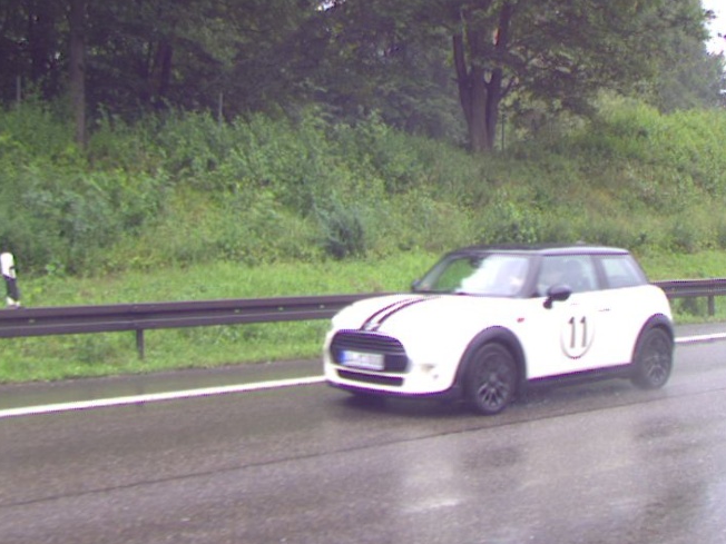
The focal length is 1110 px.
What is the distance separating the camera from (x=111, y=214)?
16582 mm

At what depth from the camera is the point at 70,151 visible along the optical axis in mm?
18956

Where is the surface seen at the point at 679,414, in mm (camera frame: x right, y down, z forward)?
(2570, 1113, 9191)

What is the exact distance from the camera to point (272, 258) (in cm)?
1737

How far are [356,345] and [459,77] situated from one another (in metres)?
20.3

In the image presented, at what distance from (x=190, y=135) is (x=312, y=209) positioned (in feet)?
9.03

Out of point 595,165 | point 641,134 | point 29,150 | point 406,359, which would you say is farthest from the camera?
point 641,134

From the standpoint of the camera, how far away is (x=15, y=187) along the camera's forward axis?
16125mm

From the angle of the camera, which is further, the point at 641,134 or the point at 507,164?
the point at 641,134

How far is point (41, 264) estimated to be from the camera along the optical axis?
14.9m

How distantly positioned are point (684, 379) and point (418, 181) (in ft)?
43.0

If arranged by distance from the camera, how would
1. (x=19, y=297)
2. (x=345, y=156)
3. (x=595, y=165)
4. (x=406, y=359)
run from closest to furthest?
(x=406, y=359) < (x=19, y=297) < (x=345, y=156) < (x=595, y=165)

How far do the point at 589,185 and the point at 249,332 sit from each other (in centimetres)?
1566

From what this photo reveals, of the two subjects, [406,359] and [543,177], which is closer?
[406,359]

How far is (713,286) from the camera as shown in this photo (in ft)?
66.4

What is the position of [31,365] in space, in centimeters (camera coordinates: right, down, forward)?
(-355, 96, 1172)

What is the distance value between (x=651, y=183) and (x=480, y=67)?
5.40 metres

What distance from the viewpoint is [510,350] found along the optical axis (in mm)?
9518

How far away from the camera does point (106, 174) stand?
18.6 m

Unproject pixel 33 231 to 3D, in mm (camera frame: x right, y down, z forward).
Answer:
(-4508, -524, 14944)

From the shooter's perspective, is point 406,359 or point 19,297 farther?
point 19,297

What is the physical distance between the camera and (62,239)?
14.9m

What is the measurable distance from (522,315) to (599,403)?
1.04 metres
